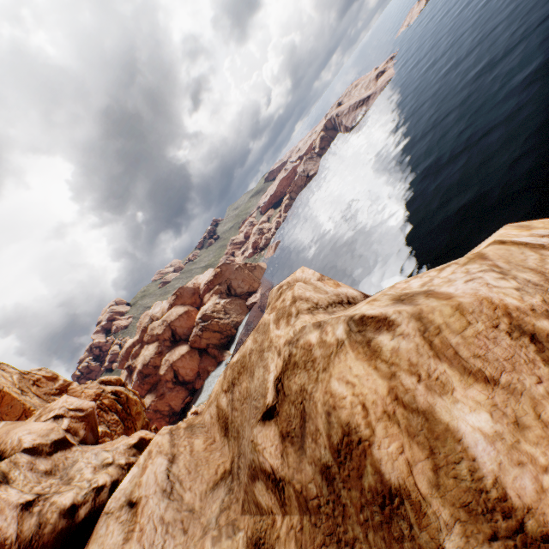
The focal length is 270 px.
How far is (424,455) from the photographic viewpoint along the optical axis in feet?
5.61

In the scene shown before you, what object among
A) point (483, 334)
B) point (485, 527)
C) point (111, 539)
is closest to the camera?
point (485, 527)

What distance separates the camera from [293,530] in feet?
7.97

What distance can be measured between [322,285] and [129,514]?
4.30 m

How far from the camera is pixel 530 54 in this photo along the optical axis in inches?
1991

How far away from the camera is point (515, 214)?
34.9 m

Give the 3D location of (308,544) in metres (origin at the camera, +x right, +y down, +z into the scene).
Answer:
(0.27, 2.18, 2.22)

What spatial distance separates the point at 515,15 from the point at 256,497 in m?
104

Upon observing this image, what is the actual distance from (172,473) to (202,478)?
46 cm

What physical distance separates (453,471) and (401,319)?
100cm

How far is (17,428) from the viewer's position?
761cm

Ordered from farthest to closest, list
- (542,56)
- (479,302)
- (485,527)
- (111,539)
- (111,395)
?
1. (542,56)
2. (111,395)
3. (111,539)
4. (479,302)
5. (485,527)

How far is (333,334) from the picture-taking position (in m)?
2.72

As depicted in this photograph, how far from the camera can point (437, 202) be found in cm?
4950

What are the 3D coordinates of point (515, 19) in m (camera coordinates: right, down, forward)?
(54.71, -57.81, 62.19)

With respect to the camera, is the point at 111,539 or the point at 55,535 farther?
the point at 55,535

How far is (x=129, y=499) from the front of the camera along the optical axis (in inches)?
159

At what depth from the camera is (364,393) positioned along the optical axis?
214cm

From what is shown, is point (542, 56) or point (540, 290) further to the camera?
point (542, 56)

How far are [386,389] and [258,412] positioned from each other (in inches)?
73.8

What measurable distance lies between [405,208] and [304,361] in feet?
204

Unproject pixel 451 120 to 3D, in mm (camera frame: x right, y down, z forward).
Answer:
(39445, -34287, 61125)

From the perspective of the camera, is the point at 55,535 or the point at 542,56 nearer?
the point at 55,535
